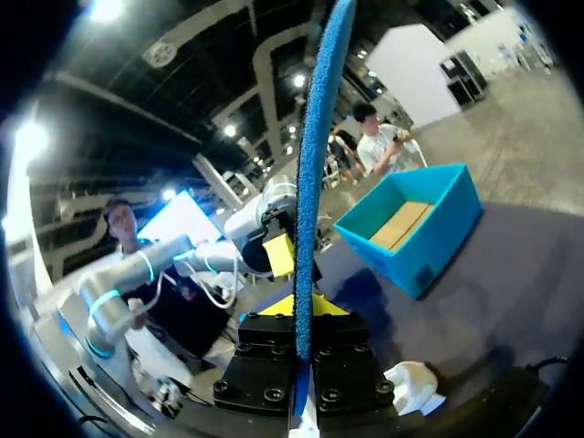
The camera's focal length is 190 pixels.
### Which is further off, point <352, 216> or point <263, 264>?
point <352, 216>

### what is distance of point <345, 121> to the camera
6.40 m

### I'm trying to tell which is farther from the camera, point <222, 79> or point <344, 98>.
point <344, 98>

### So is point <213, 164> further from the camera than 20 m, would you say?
nope

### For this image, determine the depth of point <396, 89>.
4.31 m

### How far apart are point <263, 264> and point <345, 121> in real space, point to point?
7.44 m

